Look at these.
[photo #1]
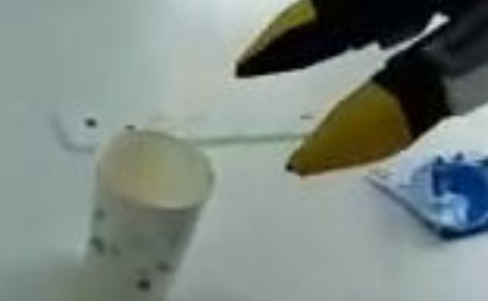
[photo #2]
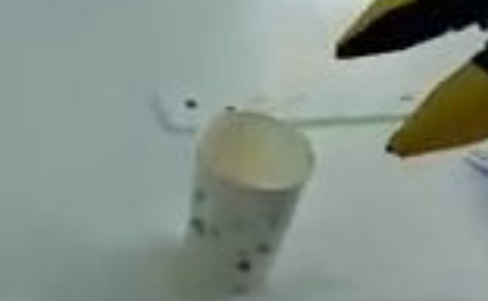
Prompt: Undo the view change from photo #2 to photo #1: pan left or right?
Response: left

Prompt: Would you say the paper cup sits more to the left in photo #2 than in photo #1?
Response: no

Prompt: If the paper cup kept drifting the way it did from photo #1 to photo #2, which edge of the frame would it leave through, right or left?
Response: right

